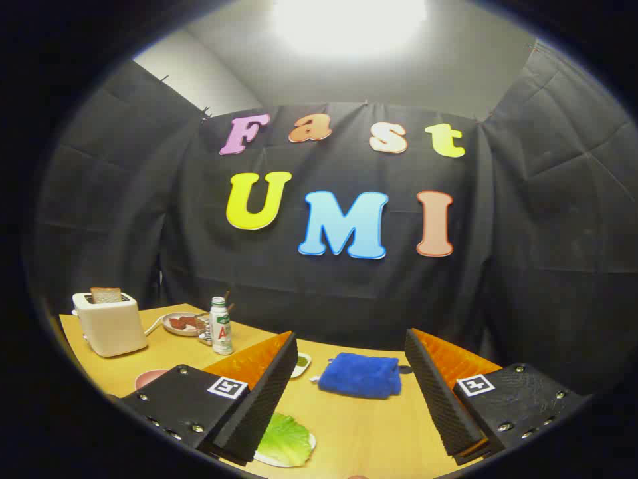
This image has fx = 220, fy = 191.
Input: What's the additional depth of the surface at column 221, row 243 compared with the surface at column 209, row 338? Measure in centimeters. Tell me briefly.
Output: by 39.4 centimeters
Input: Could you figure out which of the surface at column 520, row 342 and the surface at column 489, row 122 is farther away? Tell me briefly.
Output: Probably the surface at column 489, row 122.
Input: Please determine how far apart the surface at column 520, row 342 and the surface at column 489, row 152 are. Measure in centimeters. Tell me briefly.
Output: Straight line: 94.4 centimeters.
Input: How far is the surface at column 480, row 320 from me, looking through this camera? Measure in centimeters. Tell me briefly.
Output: It's about 64.9 centimeters away.
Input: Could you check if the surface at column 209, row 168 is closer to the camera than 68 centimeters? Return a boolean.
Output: False
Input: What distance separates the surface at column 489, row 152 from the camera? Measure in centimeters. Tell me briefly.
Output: About 69.5 centimeters from the camera.
